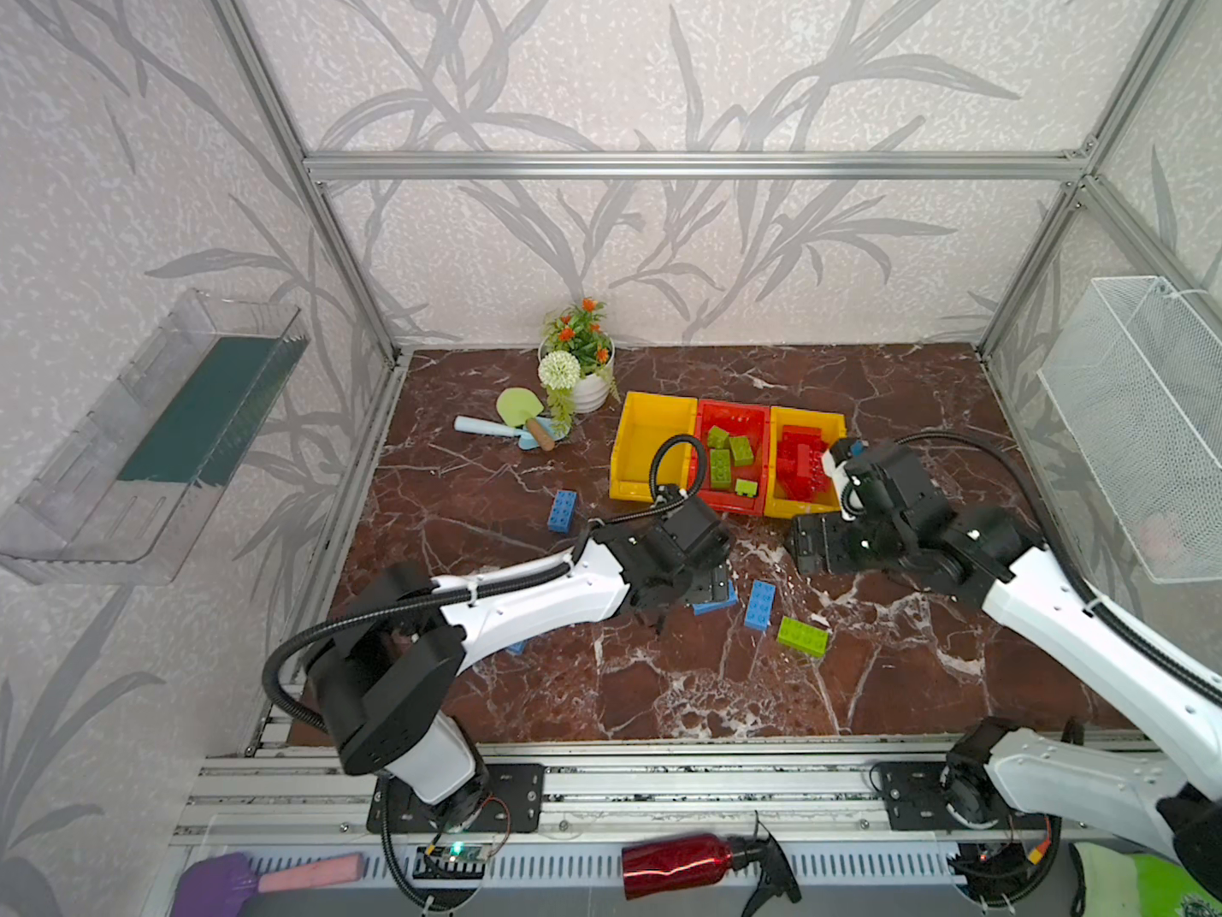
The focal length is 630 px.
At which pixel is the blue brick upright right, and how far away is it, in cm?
(757, 617), 88.1 cm
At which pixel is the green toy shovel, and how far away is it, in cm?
(517, 408), 113.5 cm
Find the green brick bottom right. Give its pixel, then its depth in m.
(795, 633), 0.866 m
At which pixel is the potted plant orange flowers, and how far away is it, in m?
(576, 363), 1.008 m
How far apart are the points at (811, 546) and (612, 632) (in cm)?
34.0
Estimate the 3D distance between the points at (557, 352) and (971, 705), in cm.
76.7
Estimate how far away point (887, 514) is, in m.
0.600
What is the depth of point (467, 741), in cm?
66.3
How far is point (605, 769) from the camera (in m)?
0.781
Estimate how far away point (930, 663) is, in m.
0.858
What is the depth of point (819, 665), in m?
0.853
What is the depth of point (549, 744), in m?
0.795
